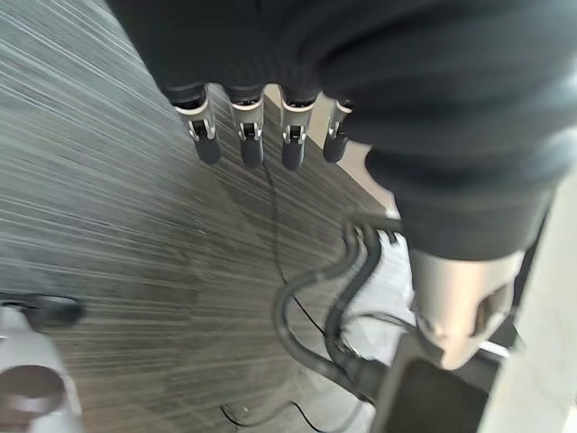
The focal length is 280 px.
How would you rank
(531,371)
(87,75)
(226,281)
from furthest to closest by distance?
(226,281) → (87,75) → (531,371)

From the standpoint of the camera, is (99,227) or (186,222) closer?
(99,227)

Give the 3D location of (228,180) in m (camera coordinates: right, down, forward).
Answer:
(-0.195, -0.151, 0.832)

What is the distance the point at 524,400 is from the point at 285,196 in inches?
32.46

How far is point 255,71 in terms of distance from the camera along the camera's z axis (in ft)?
0.244

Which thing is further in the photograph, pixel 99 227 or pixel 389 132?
pixel 99 227

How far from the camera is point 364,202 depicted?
1374 mm

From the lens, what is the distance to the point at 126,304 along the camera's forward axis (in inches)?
27.74

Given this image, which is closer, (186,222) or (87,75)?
(87,75)

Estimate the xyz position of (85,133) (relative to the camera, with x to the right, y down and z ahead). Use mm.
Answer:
(-430, -201, 580)

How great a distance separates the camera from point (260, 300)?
1.020m

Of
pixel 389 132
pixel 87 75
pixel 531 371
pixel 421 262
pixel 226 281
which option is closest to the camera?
pixel 389 132

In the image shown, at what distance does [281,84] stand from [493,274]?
7.9 cm

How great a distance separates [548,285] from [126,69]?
808 mm

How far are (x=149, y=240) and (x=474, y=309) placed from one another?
2.467 ft

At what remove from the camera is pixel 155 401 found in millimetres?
811

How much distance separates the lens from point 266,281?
1.023 meters

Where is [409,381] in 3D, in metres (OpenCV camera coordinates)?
(0.176, 0.229, 0.432)

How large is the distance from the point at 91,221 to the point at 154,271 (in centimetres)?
18.9

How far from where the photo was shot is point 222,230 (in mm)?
852

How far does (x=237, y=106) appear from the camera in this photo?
12.8 centimetres

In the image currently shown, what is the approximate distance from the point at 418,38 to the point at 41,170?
72.0cm

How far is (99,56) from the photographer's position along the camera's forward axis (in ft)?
1.864
